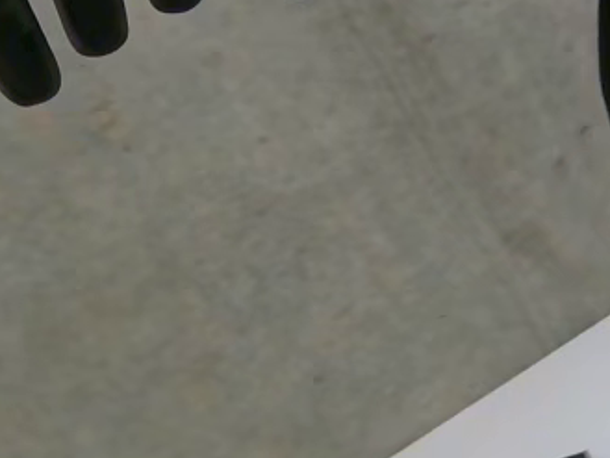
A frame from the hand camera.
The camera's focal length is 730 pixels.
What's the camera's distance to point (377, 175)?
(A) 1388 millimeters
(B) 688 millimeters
B
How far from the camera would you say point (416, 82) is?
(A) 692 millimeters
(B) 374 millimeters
A
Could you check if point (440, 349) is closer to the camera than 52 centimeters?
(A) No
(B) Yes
A
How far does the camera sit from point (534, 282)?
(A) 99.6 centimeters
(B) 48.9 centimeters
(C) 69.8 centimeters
C
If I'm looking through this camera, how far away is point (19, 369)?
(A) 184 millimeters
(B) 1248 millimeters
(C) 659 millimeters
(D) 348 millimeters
C
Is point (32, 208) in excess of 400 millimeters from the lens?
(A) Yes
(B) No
A
